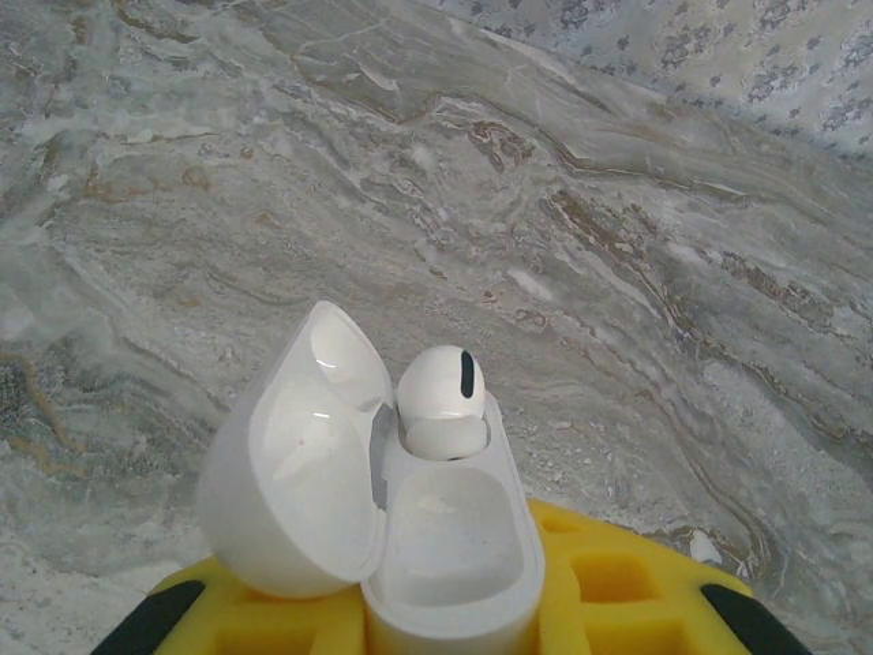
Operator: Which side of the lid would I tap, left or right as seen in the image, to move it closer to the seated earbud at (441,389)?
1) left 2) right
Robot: 1) left
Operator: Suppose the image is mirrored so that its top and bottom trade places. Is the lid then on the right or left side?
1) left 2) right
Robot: 1) left
